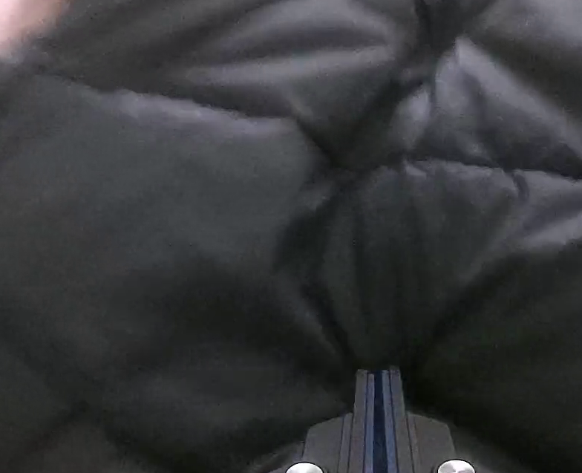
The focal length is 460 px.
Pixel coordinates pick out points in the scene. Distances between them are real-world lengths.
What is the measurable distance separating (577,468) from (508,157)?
93 millimetres

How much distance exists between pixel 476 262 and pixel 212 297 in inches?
2.99

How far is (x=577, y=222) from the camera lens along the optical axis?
0.348ft

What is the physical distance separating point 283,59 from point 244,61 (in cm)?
1.6

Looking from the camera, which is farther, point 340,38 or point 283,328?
point 340,38

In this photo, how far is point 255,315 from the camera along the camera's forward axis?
0.13m

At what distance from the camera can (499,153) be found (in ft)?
0.42

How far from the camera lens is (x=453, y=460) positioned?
0.259 ft

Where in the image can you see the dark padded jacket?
[450, 203]

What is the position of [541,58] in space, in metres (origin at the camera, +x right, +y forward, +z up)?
(0.082, 0.131, 0.064)

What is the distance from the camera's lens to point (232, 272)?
0.13 meters

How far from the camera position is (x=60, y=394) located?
0.13m

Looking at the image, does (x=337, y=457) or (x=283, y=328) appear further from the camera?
(x=283, y=328)

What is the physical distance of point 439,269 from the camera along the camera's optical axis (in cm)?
12.2

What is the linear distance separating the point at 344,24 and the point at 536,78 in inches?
3.04

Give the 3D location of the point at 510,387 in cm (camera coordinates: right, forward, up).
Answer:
(5.6, 10.4, -3.9)

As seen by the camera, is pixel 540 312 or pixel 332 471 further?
pixel 540 312

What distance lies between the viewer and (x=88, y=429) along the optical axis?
0.416 feet
